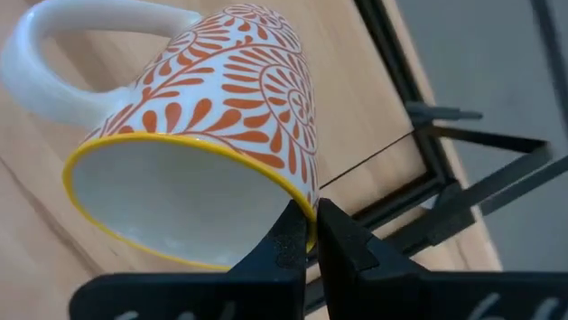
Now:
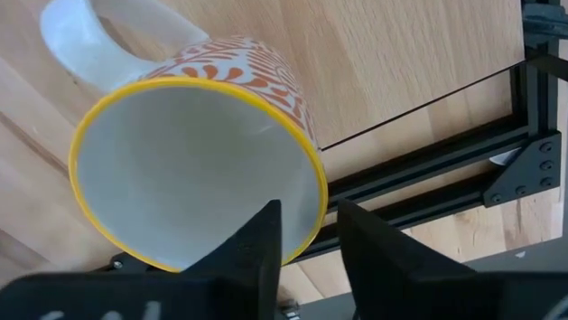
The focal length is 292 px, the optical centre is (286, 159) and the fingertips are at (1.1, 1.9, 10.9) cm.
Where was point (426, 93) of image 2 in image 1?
[362, 154]
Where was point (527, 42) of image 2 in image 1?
[415, 120]
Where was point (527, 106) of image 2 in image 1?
[432, 162]
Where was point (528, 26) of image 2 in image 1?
[412, 113]
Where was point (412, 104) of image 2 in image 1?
[355, 162]
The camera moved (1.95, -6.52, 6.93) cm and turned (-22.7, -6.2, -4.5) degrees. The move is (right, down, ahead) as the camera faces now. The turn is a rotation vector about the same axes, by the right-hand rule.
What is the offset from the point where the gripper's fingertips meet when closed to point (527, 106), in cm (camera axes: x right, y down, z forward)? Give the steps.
Same point in image 1: (432, 162)
Lens distortion: small
Corrected for the turn = (432, 162) rotated by (22.7, 6.2, 4.5) degrees = (491, 52)
Disparity in y = 52 − 106 = -54 px
Pixels from centre = 52 − 159 = -107 px
Depth = (focal length × move down − pixels from centre × move ahead) ÷ disparity = (292 × (-6.52) − (-107) × 6.93) ÷ (-54) = (-1903.84 − (-741.51)) ÷ (-54) = -1162.33 ÷ (-54) = 21.5 cm
Right of the camera ≈ 18.1 cm
Down from the camera ≈ -3.9 cm
Offset = (right, down, depth) − fingertips = (18.1, -3.9, 21.5) − (1.1, 1.9, 10.9) = (17.0, -5.8, 10.6) cm
Would closing now pinch that exact spot? no
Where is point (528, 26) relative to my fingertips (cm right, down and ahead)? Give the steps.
Same point in image 1: (412, 113)
Lens distortion: small
Corrected for the turn = (412, 113) rotated by (22.7, 6.2, 4.5) degrees = (485, -14)
Disparity in x = 485 − 528 = -43 px
Pixels from centre = 485 − 286 = 199 px
Depth = (focal length × move right − pixels from centre × move ahead) ÷ disparity = (292 × 1.95 − 199 × 6.93) ÷ (-43) = (569.4 − 1379.07) ÷ (-43) = -809.67 ÷ (-43) = 18.8 cm
Right of the camera ≈ 15.8 cm
Down from the camera ≈ -8.7 cm
Offset = (right, down, depth) − fingertips = (15.8, -8.7, 18.8) − (1.1, 1.9, 10.9) = (14.7, -10.6, 7.9) cm
Would closing now pinch that exact spot? no
